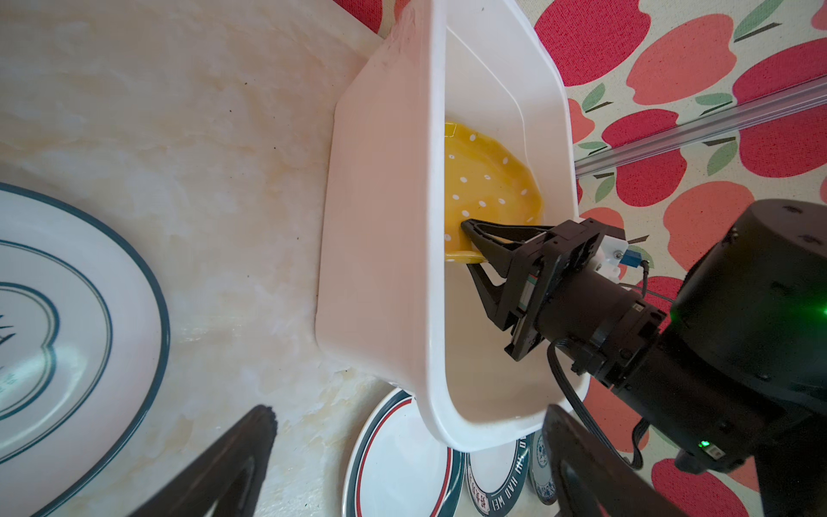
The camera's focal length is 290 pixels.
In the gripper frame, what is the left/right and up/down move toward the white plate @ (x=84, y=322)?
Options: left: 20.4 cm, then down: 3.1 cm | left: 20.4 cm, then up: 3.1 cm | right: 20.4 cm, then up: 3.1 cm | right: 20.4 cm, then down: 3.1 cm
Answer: left: 20.4 cm, then down: 3.1 cm
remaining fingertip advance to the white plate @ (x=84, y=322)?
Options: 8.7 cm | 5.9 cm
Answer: 8.7 cm
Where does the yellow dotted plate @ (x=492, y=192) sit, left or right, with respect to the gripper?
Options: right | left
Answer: right
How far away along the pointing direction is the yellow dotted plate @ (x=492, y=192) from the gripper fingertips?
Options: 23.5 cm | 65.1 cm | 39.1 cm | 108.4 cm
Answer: 23.5 cm
